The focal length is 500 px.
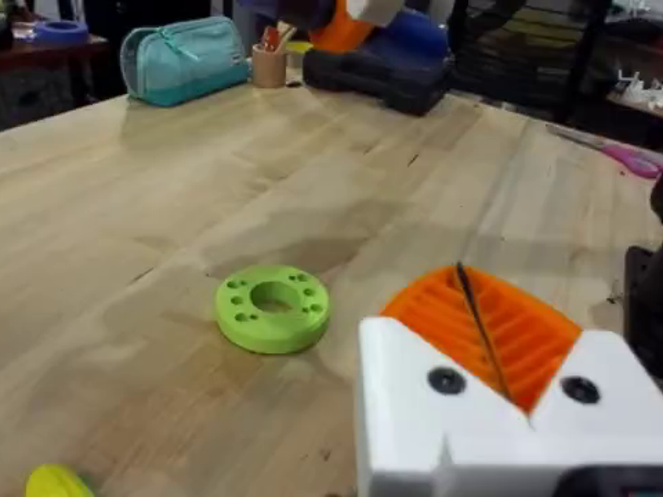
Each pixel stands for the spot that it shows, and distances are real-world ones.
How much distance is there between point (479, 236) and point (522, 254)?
0.157ft

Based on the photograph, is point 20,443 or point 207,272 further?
point 207,272

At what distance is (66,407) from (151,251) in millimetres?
168

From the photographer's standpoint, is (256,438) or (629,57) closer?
(256,438)

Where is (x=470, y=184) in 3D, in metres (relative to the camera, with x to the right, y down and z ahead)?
(0.180, -0.083, 0.650)

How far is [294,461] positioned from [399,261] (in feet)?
0.772

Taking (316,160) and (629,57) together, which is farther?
(629,57)

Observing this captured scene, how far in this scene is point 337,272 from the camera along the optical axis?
0.462 meters

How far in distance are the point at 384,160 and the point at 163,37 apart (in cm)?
35.1

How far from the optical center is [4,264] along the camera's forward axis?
1.349 ft

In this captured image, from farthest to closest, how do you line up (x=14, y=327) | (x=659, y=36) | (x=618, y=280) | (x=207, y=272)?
(x=659, y=36)
(x=618, y=280)
(x=207, y=272)
(x=14, y=327)

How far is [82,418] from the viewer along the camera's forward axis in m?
0.307

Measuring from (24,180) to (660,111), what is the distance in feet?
5.919

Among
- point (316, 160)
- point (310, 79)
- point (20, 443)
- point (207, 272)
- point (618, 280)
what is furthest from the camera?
point (310, 79)

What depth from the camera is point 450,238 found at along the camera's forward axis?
536 millimetres

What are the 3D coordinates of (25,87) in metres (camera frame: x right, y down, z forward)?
(-1.512, -0.795, 2.510)

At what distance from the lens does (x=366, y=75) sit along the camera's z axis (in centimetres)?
85.0

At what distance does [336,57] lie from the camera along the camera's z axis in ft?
2.854

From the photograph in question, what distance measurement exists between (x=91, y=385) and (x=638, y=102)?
183.2 centimetres

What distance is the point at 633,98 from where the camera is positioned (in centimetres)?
164.6

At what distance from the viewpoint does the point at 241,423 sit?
32.0 cm

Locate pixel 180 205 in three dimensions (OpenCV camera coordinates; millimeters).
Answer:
(-155, -44, 518)

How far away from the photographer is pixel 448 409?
10.4 centimetres
